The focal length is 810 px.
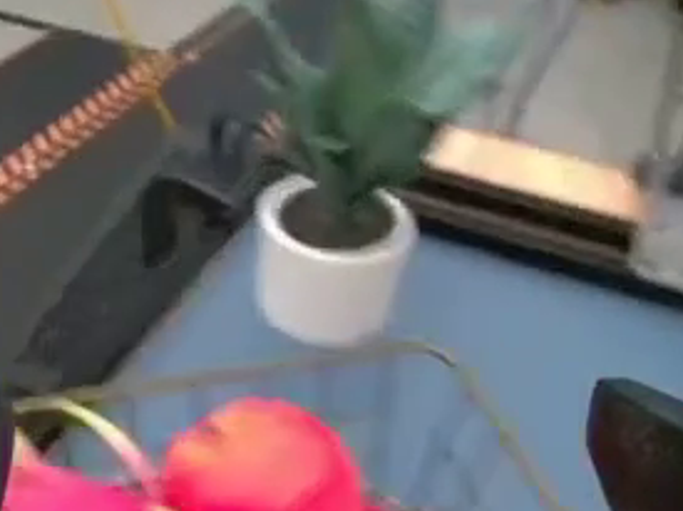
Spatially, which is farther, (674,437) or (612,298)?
(612,298)

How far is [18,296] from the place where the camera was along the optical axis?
1.706 m

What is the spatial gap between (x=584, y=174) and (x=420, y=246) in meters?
0.184

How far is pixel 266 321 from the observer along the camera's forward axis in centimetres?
54.8

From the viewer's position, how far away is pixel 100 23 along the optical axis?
9.388ft

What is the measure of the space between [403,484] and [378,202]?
0.184 m

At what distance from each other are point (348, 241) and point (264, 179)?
0.159 meters

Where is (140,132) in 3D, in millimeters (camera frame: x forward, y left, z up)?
(2303, 589, 358)

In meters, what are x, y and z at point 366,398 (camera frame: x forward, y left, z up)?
(0.506, -0.014, -0.089)

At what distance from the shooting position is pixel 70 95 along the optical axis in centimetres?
244.1

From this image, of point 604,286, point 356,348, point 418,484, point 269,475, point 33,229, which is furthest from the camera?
point 33,229

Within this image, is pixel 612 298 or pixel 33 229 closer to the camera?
pixel 612 298

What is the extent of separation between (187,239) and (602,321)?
0.985ft

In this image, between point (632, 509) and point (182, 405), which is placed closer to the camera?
point (632, 509)

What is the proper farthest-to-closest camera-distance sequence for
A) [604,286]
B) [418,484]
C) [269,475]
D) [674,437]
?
[604,286] > [418,484] > [269,475] > [674,437]

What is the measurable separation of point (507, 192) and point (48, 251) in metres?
1.421

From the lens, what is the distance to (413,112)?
0.434 meters

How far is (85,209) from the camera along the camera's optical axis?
1.982m

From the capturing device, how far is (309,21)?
301.7 cm

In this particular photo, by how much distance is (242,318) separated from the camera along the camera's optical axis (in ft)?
1.797

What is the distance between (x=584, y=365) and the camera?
553 millimetres

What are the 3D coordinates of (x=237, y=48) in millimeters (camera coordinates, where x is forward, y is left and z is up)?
(2756, 364, 708)

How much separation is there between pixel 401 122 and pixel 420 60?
35 millimetres
